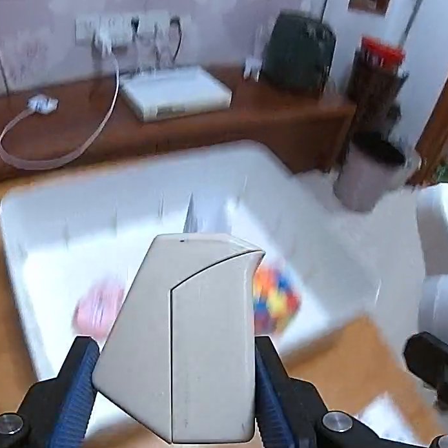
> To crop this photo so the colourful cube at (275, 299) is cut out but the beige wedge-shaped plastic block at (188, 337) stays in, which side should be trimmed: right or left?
Right
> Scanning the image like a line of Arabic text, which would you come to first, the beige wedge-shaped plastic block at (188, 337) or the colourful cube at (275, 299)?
The colourful cube
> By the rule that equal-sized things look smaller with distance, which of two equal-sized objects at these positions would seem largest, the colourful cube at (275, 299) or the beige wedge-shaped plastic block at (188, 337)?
The beige wedge-shaped plastic block
